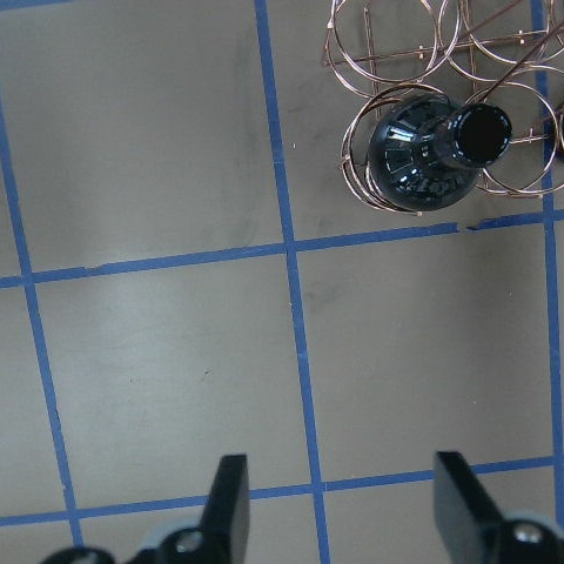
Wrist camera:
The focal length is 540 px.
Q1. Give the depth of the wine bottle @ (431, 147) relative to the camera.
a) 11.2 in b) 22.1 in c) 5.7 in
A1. a) 11.2 in

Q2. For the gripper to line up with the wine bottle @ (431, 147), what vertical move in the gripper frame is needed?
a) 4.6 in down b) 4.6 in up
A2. b) 4.6 in up

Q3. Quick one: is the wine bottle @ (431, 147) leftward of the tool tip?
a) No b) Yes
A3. a) No

